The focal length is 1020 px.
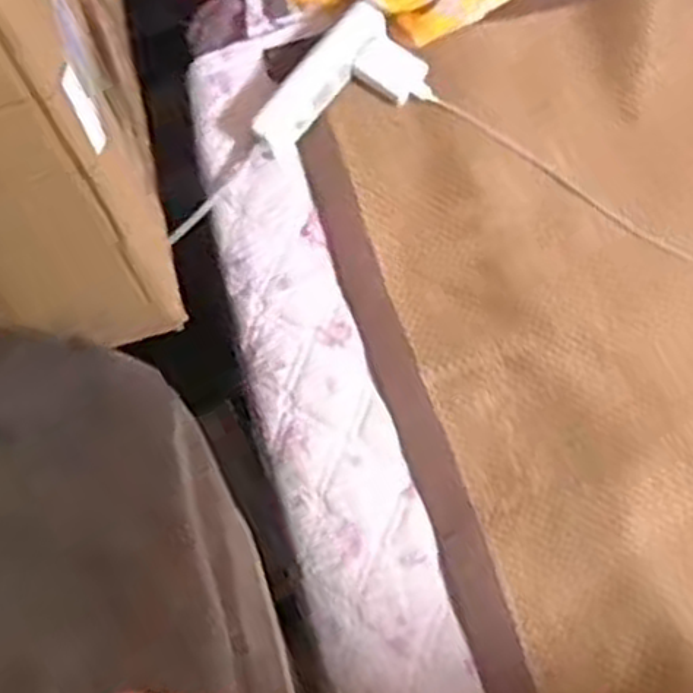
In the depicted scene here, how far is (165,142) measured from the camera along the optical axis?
1112mm

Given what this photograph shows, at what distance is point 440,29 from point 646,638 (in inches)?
22.90

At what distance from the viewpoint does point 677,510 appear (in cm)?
87.0

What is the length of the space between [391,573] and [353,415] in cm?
13.7

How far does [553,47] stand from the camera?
0.971 metres

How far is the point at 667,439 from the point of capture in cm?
87.8

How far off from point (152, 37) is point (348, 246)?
0.366 meters

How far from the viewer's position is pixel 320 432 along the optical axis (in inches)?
36.26

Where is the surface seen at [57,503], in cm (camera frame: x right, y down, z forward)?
(-12.1, 6.5, 45.8)

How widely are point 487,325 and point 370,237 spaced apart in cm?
14.0

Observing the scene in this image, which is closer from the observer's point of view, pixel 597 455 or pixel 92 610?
pixel 92 610

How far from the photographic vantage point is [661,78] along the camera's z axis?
0.976 meters

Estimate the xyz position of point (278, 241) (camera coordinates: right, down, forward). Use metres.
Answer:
(-0.063, -0.100, 0.970)

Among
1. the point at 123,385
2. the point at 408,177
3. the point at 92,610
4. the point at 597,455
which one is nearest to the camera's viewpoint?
the point at 92,610

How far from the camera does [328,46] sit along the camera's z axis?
3.196 ft

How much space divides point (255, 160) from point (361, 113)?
0.114 metres

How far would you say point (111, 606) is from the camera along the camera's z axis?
456 mm

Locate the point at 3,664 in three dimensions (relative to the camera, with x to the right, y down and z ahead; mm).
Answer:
(-125, 115, 406)

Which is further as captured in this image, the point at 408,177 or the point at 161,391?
the point at 408,177

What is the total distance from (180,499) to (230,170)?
49.8 centimetres

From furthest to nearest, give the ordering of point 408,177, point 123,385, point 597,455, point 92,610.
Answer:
1. point 408,177
2. point 597,455
3. point 123,385
4. point 92,610

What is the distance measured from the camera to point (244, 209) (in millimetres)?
976
